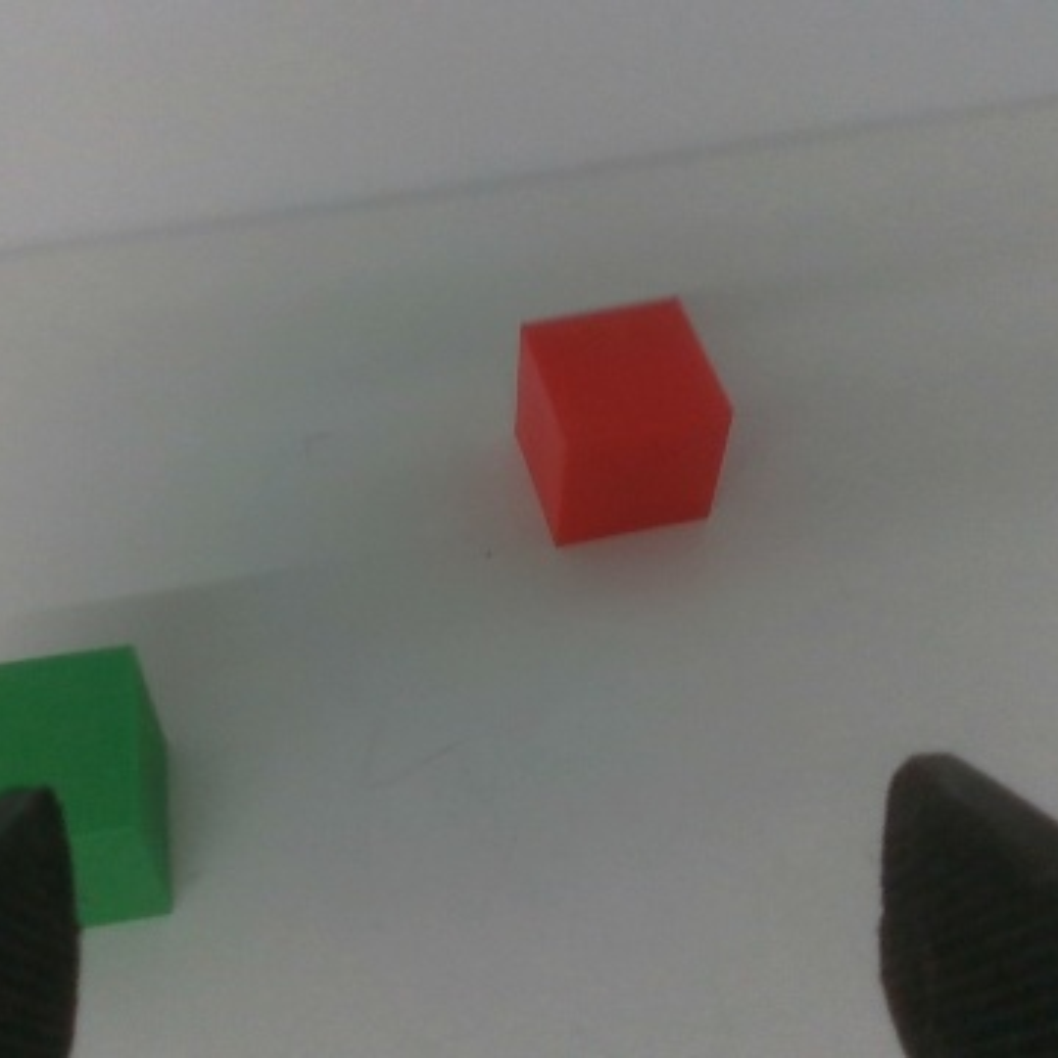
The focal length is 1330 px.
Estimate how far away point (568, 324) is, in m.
0.414
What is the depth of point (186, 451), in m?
0.455
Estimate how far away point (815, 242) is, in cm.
51.4
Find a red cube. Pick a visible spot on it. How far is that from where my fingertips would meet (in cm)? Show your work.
Where the fingertips would meet: at (503, 855), depth ≈ 11.9 cm
Red cube: at (624, 421), depth ≈ 38.9 cm
Forward = object depth − fingertip depth = 38.9 − 11.9 = 27.0 cm
Right of the fingertips ≈ 4.4 cm
Down from the fingertips ≈ -6.2 cm
Distance = √(forward² + right² + down²) = √(27.0² + 4.4² + (-6.2)²) = 28.0 cm
